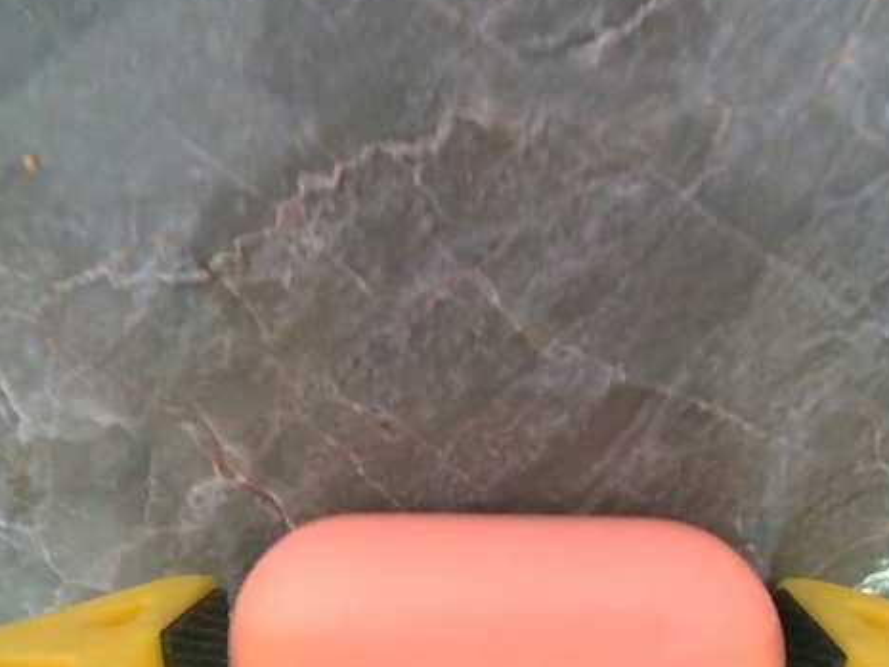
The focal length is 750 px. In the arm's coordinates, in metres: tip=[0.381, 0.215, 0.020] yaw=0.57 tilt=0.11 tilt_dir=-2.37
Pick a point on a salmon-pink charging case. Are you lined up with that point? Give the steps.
Salmon-pink charging case: pixel (421, 654)
Where the gripper would land: (498, 613)
Offset right in the image ≈ -0.006 m
Offset up in the image ≈ 0.011 m (measured parallel to the ground, though from here the point appears below the landing spot)
Image right, in the arm's axes = (cos(yaw), sin(yaw)) = (cos(0.57), sin(0.57)) = (0.842, 0.540)
Image up, in the arm's axes = (-sin(yaw), cos(yaw)) = (-0.540, 0.842)
Move = offset right × image right + offset up × image up = -0.006 × (0.842, 0.540) + 0.011 × (-0.540, 0.842) = (-0.011, 0.006) m
New position = tip + move = (0.381, 0.215) + (-0.011, 0.006) = (0.370, 0.221) m
Length of the move = √((-0.011)² + 0.006²) = 0.013 m
Lined up (within 0.02 m)? 0.013 < 0.02, so yes
